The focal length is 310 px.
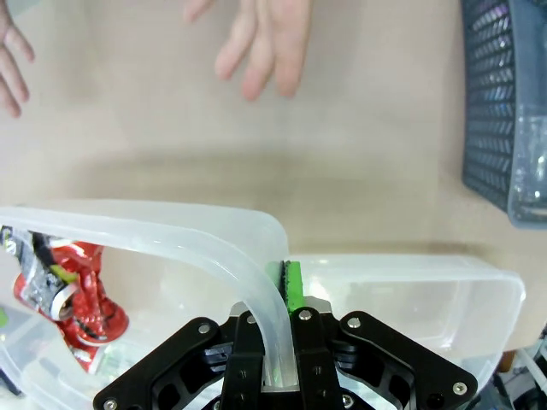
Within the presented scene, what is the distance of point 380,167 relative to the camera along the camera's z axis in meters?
0.351

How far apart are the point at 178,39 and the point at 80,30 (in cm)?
17.1

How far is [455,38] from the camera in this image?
0.291 m

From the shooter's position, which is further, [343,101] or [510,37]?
[343,101]

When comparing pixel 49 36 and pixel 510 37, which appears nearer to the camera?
pixel 510 37

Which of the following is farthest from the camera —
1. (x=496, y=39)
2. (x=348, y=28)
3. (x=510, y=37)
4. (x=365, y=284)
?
(x=365, y=284)

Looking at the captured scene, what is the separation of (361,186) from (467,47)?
0.225m

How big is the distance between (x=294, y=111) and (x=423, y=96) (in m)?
0.155

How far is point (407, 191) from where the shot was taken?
0.355 m

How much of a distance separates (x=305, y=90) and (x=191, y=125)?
0.470ft

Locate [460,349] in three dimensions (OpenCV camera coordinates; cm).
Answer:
(30.5, 22.6, 41.0)

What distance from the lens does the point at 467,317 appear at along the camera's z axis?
0.394 meters

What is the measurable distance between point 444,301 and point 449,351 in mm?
105

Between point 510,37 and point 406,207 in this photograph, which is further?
point 406,207

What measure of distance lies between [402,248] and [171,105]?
1.122ft

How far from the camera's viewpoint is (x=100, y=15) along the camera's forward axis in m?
0.327

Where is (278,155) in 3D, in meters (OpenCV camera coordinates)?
(0.005, -0.066, 0.360)

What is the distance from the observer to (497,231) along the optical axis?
13.90 inches

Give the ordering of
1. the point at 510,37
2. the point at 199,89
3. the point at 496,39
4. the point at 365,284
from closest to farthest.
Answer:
the point at 510,37 → the point at 496,39 → the point at 199,89 → the point at 365,284

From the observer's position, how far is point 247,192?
37.7 cm

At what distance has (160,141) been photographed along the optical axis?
14.60 inches

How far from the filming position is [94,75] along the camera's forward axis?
1.161 ft

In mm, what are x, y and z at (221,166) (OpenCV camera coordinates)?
(-63, -54, 372)
